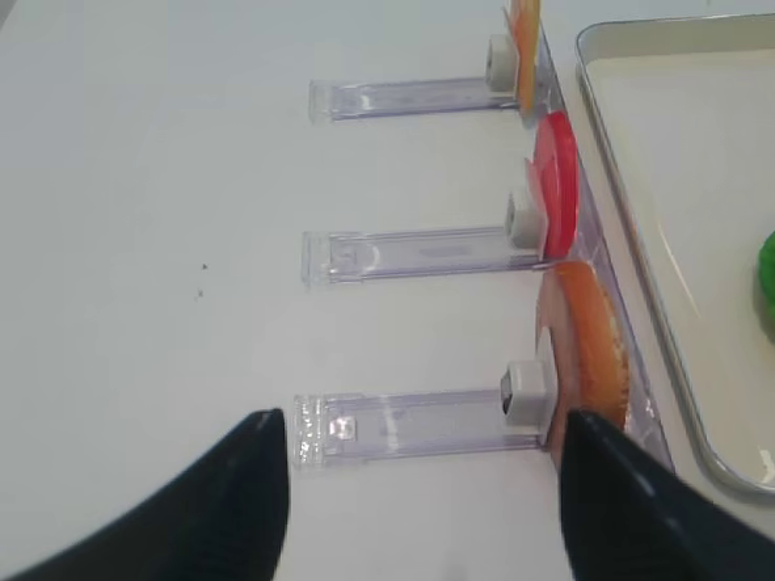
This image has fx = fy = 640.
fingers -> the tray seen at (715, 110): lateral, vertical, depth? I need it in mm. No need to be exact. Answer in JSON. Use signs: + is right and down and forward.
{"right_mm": 215, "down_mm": -17, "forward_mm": 376}
